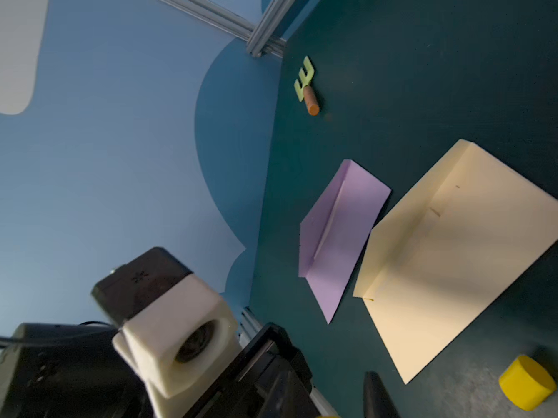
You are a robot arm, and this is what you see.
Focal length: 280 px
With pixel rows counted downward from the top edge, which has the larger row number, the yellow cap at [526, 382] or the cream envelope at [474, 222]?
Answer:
the yellow cap
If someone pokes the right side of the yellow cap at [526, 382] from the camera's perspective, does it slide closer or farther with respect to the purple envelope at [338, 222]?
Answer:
closer
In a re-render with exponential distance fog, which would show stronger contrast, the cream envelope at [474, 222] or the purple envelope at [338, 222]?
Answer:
the cream envelope
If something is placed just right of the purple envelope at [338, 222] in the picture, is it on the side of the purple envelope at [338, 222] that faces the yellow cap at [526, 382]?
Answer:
yes
